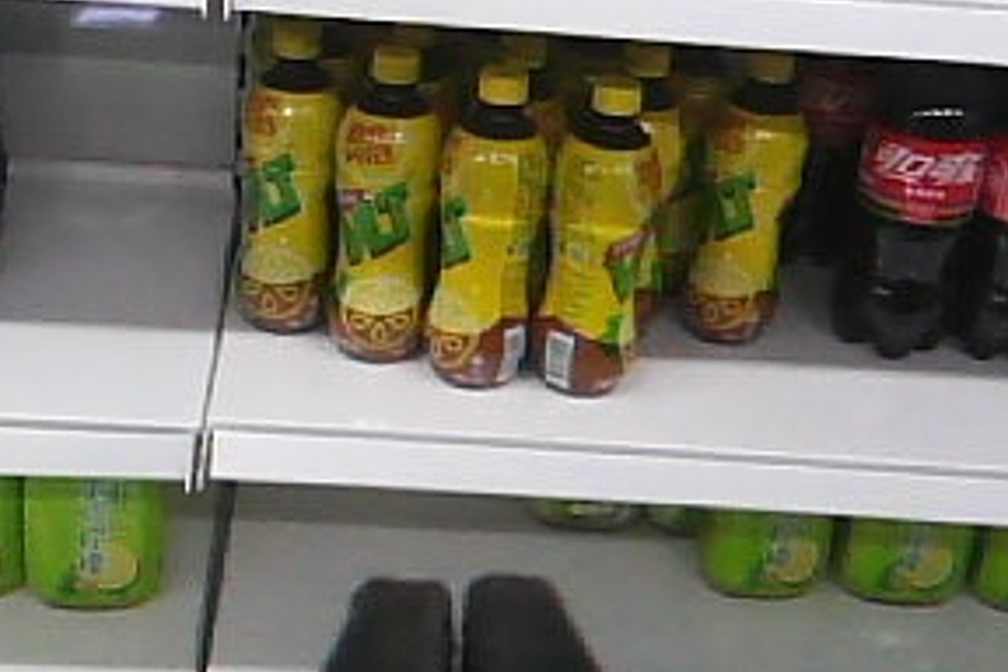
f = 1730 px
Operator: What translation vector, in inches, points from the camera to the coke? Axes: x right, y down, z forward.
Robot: 11.8, -3.1, 44.0
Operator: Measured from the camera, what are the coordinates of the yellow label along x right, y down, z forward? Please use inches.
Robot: -1.7, -2.7, 41.5
